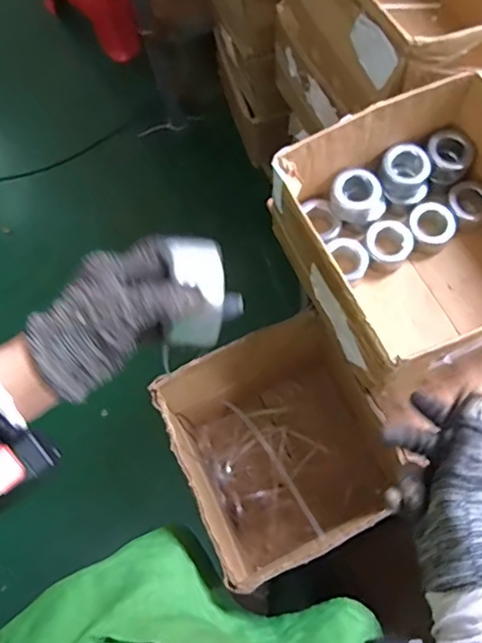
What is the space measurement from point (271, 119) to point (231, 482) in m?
0.81

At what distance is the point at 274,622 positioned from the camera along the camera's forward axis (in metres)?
0.78

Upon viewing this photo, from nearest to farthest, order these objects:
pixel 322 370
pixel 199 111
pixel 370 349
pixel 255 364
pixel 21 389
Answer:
pixel 21 389 < pixel 370 349 < pixel 255 364 < pixel 322 370 < pixel 199 111

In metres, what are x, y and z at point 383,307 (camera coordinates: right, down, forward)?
(0.208, -0.019, 0.809)

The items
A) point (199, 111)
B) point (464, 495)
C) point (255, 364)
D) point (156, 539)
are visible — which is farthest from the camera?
point (199, 111)

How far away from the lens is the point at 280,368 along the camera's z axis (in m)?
1.04

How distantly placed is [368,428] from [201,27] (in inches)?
44.80

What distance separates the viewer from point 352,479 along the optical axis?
1.01 metres

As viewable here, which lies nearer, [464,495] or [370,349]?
[464,495]

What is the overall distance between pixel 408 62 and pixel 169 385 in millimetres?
556

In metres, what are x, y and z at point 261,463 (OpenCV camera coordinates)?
(0.040, 0.262, 1.032)

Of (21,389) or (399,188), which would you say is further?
(399,188)

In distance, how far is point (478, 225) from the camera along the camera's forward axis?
839 millimetres

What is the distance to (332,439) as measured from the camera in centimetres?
104.5

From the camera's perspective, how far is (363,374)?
0.75m

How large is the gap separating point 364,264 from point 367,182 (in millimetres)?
116

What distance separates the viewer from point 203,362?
2.760 feet

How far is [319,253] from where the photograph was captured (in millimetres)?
681

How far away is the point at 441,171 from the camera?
0.83m

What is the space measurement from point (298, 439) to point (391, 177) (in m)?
0.50

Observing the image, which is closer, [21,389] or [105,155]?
[21,389]

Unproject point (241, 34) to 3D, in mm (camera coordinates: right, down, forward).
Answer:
(6, -562, 1142)

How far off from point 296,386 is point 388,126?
52.5 centimetres
